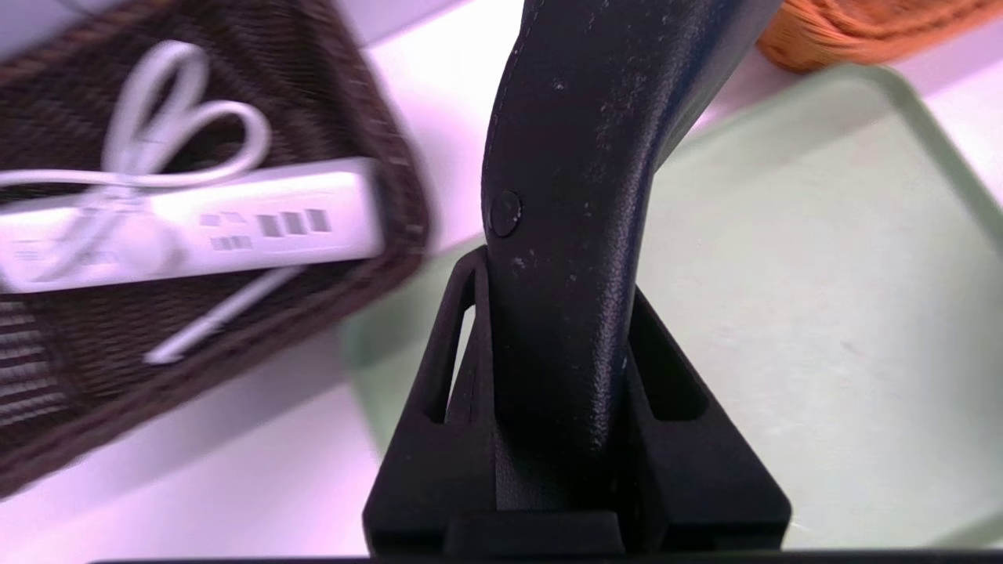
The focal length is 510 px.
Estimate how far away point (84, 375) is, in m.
0.314
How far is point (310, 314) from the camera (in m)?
0.218
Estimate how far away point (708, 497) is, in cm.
6.9
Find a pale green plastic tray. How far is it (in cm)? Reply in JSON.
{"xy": [820, 279], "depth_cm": 29.7}
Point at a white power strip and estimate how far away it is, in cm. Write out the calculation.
Location: (291, 216)
Edges: (184, 189), (193, 275)
Size in the image = √((193 − 184)² + (275 − 189)²) = 86 px
Physical size ≈ 4.8 cm
Depth = focal length × physical size / size in the image = 510 × 4.8 / 86 = 28.5 cm
